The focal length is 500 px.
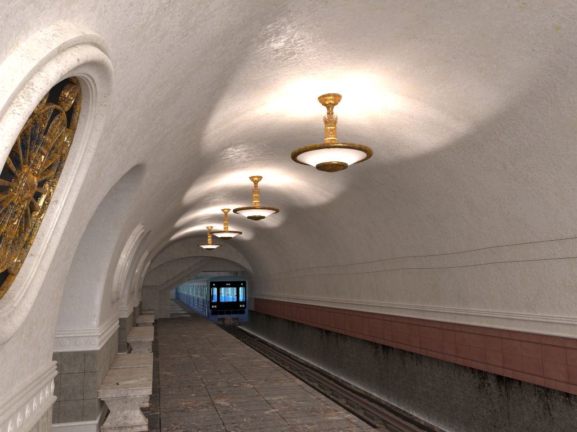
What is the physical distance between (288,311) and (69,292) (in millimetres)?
13932

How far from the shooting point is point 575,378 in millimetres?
6071

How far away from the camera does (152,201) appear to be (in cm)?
730

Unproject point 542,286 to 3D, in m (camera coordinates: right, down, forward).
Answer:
(3.33, 0.92, 6.55)

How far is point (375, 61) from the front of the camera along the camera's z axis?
17.3 feet

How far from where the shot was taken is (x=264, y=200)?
13.5 metres

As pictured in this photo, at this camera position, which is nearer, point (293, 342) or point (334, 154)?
point (334, 154)

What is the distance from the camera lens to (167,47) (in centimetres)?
282

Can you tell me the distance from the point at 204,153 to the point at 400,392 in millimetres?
6780

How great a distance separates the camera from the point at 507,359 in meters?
7.24

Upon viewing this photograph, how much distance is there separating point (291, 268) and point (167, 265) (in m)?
9.19

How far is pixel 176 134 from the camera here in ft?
16.3

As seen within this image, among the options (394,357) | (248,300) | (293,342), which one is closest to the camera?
(394,357)

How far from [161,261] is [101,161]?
2170cm

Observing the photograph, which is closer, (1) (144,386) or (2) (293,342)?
(1) (144,386)

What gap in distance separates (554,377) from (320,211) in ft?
22.2

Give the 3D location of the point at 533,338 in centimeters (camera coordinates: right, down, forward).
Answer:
(331, 166, 676)

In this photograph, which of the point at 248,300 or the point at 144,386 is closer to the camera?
the point at 144,386

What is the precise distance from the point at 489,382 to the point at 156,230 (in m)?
7.94

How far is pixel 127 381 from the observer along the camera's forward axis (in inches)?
246

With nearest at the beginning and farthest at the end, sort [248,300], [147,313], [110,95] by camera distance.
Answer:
[110,95]
[147,313]
[248,300]

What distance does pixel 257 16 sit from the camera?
354 cm

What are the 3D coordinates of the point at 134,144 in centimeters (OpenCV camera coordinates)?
(-116, -54, 376)
